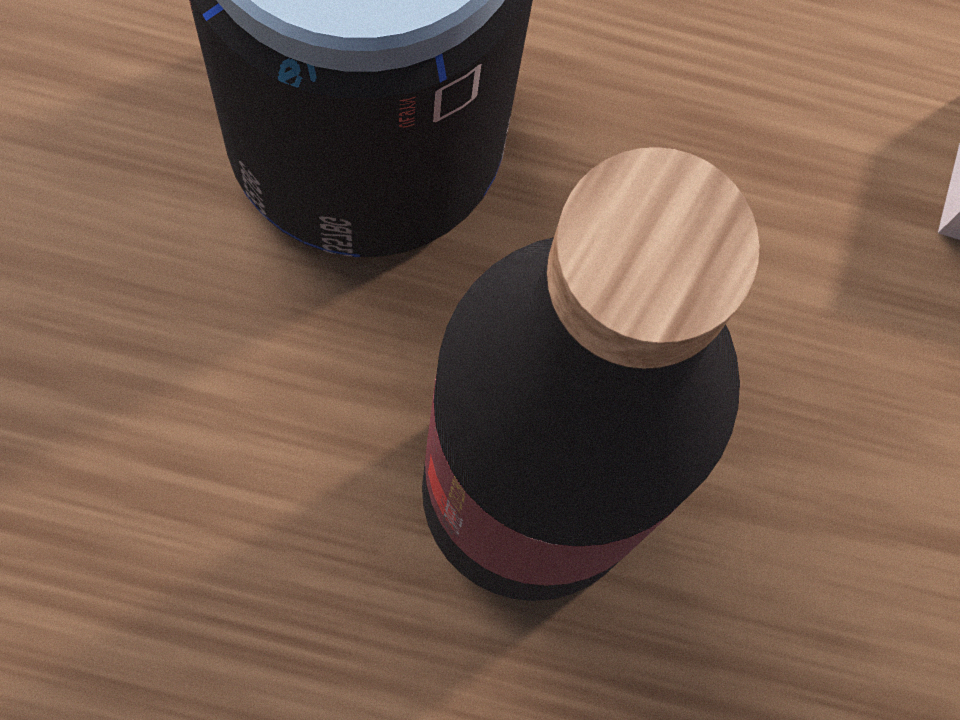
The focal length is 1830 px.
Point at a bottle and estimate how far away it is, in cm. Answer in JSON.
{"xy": [590, 377], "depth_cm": 29.6}
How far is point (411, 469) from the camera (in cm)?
49.3
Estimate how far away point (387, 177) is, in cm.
43.6
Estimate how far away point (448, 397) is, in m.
0.352
